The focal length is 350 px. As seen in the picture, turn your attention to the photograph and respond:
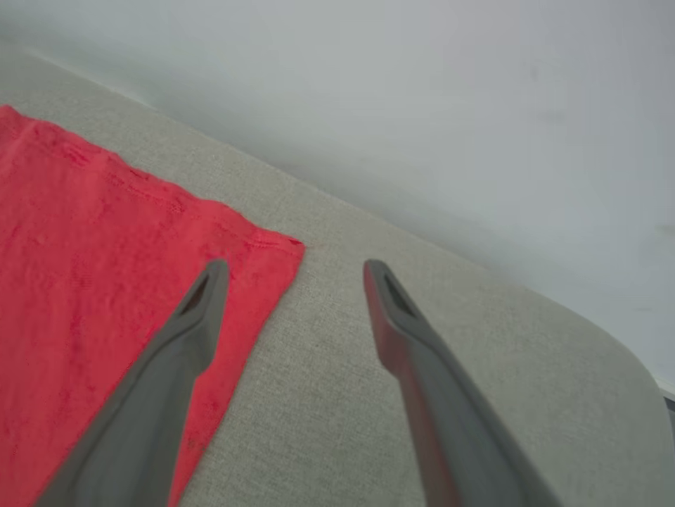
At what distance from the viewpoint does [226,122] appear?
493mm

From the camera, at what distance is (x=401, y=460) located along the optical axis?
0.23 meters

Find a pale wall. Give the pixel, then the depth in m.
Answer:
[407,105], 0.398 m

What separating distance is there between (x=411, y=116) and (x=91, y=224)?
344mm

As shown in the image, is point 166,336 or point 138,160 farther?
point 138,160

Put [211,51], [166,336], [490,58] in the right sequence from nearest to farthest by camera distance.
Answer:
[166,336]
[490,58]
[211,51]

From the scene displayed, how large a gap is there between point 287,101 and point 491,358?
367 millimetres

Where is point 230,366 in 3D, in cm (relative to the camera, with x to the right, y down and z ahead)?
(-7.0, 7.4, 22.0)

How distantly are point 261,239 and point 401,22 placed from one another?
251 millimetres

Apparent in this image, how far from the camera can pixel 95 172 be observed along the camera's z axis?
0.857 ft

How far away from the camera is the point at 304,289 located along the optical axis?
0.27m

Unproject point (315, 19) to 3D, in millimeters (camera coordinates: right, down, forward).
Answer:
(-23, -244, 353)

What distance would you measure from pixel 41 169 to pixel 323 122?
1.034ft

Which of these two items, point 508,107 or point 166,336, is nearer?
point 166,336

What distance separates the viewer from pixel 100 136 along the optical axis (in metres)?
0.28

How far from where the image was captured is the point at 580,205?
16.84 inches

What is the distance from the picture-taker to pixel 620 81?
325 mm

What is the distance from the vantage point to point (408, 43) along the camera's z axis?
0.35 meters
